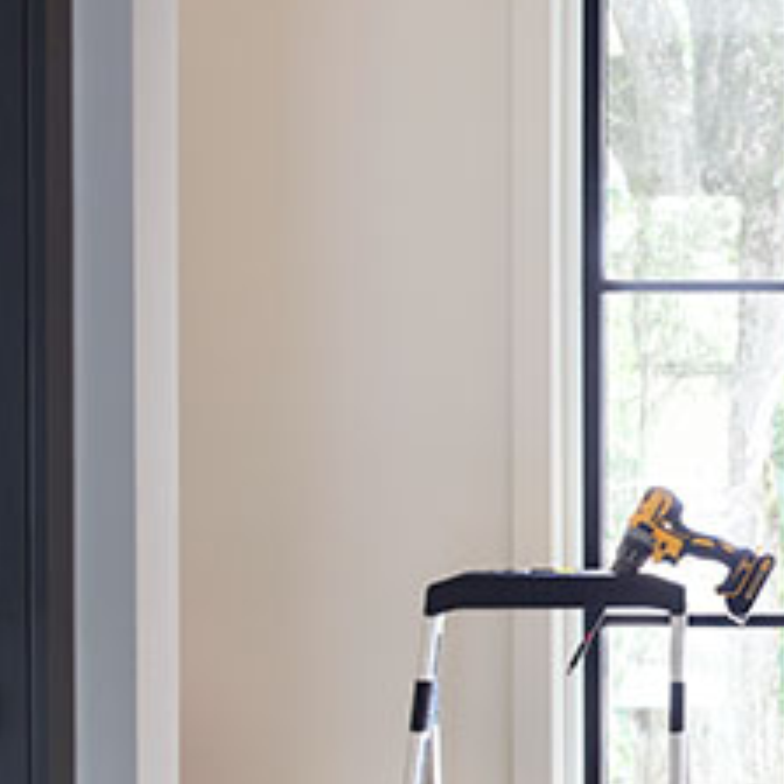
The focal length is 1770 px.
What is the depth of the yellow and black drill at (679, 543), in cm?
288.3
